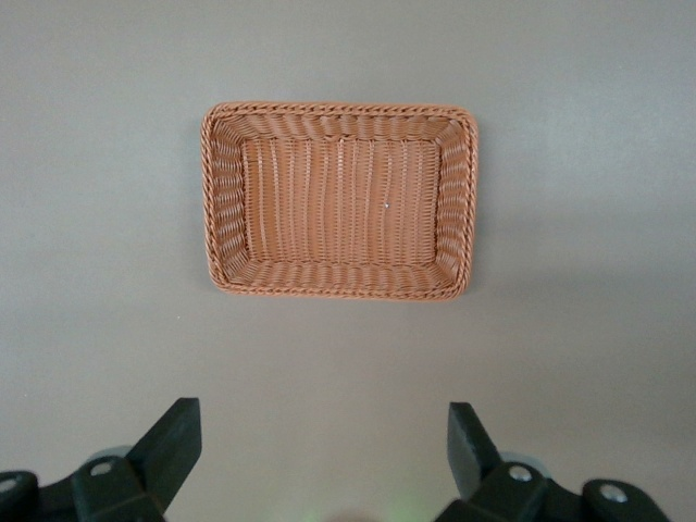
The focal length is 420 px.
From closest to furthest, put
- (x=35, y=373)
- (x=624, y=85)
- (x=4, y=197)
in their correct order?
1. (x=624, y=85)
2. (x=4, y=197)
3. (x=35, y=373)

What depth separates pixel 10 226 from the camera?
0.622 m

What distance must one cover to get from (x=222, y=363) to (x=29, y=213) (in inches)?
14.16

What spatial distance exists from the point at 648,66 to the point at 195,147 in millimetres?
615

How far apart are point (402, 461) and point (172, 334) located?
41.3 centimetres

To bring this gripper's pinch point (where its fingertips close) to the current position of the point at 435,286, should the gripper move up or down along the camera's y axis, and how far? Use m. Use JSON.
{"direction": "up", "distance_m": 0.034}

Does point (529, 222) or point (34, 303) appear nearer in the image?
point (529, 222)

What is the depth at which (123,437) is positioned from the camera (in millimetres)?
682

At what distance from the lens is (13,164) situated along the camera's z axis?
0.604 meters

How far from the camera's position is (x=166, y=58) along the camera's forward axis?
0.568 meters

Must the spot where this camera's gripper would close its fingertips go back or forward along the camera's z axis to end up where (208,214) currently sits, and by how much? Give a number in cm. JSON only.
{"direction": "forward", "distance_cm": 38.2}

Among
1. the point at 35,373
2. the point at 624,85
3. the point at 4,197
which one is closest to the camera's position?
the point at 624,85

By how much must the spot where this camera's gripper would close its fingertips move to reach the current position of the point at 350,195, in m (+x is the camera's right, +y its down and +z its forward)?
(0.009, -0.161, 0.426)

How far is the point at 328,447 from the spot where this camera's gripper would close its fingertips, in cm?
55.4

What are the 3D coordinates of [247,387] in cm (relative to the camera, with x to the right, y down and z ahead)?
(-16.2, 19.0, 65.6)

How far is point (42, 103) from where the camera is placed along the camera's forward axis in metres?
0.586

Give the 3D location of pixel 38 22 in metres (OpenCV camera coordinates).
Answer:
(-0.422, -0.329, 0.566)

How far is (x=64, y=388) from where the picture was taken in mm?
670

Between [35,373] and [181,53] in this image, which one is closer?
[181,53]

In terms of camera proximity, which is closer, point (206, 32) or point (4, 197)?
point (206, 32)

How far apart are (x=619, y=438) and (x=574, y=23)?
0.603m

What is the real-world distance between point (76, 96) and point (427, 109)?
484mm

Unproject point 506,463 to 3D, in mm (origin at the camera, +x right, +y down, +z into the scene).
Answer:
(41, 53, 111)

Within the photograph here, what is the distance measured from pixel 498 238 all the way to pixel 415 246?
11.7 centimetres

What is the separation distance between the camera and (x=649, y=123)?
558 mm

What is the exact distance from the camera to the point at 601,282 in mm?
601

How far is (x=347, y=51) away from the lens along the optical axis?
0.557m
